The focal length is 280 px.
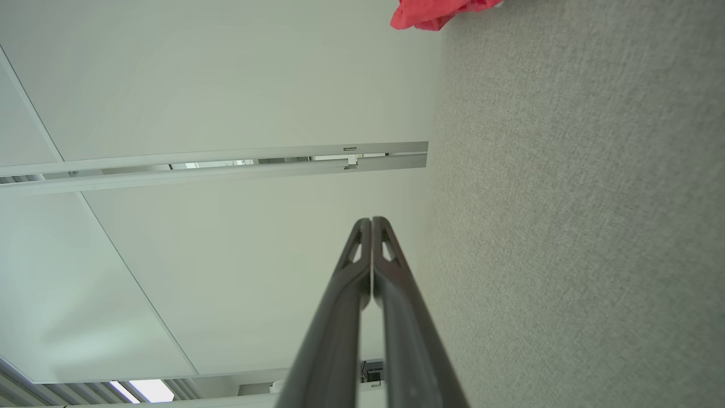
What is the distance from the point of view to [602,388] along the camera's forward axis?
0.470 feet

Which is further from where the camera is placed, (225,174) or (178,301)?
(178,301)

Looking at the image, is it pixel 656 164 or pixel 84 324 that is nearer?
pixel 656 164

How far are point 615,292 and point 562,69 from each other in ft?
0.401

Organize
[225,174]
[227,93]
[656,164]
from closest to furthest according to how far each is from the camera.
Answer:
1. [656,164]
2. [227,93]
3. [225,174]

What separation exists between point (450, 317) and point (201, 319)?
107.4 cm

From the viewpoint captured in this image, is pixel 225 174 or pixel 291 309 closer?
pixel 225 174

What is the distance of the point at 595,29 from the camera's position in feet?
0.436

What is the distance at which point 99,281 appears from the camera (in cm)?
93.2

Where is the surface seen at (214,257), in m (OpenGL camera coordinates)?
(-0.481, -0.182, -0.919)

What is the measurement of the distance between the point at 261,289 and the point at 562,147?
3.378 ft

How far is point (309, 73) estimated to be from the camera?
0.657m

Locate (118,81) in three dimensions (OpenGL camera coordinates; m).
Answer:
(-0.571, 0.286, -0.637)

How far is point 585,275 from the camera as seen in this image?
14.9 centimetres

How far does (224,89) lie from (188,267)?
61.7cm

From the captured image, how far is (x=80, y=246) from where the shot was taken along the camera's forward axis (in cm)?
85.3

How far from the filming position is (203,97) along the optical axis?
66.9cm

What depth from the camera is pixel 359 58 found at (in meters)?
0.647

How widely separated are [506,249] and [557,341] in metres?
0.070

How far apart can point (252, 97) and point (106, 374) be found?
1482mm

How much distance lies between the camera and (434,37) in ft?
2.072

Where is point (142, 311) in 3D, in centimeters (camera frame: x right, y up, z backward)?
(-81.4, -41.0, -102.0)

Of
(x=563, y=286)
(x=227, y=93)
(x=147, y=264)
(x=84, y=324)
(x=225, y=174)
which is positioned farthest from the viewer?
(x=84, y=324)
